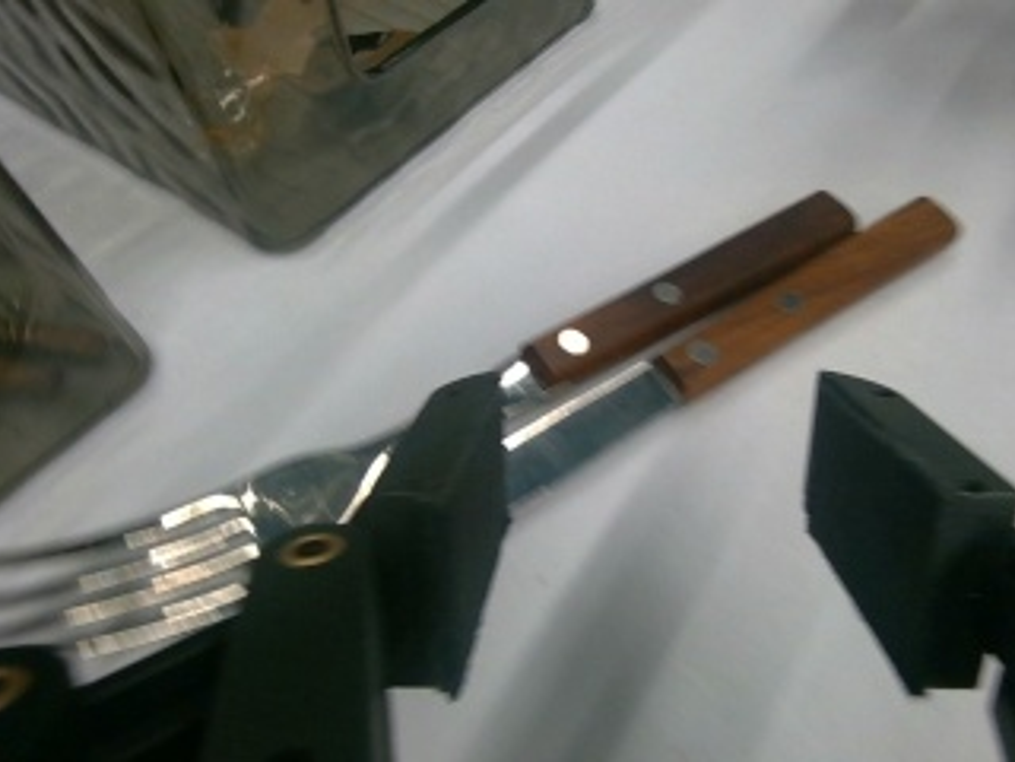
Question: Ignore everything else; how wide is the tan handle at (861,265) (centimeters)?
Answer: 1.3

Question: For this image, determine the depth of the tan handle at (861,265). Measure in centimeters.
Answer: 17.4

